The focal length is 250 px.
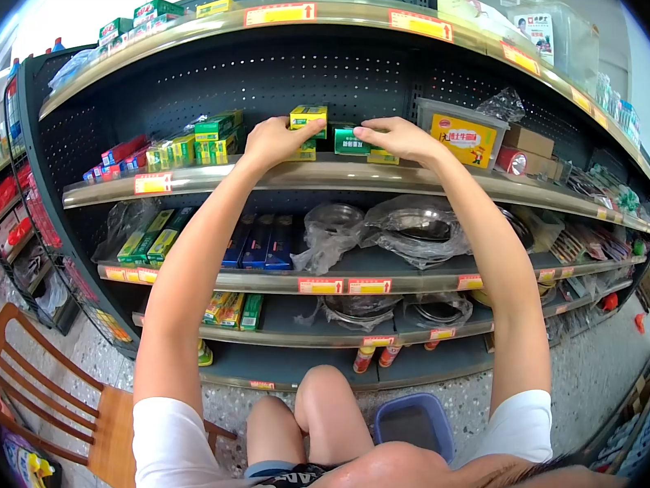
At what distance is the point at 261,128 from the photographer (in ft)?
1.060

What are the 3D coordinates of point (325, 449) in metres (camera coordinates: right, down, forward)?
(0.003, 0.522, 0.482)

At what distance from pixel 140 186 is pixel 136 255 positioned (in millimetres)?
256

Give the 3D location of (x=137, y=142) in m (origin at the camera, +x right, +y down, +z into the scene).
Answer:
(-0.472, -0.259, 0.465)

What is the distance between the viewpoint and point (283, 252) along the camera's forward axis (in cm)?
55.2

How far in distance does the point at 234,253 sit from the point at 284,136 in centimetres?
32.6

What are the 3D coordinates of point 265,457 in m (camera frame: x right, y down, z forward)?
(-0.166, 0.603, 0.503)

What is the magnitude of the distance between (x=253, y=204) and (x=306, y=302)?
0.331 metres

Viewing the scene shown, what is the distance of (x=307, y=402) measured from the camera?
22.11 inches

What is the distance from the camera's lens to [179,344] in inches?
8.28

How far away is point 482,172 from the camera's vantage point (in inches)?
17.36

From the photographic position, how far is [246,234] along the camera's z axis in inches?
23.46

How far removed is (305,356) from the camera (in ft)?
2.859

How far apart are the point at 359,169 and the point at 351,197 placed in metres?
0.235

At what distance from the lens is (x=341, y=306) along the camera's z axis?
2.381ft

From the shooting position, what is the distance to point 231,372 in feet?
2.919

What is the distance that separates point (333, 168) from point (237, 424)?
39.85 inches
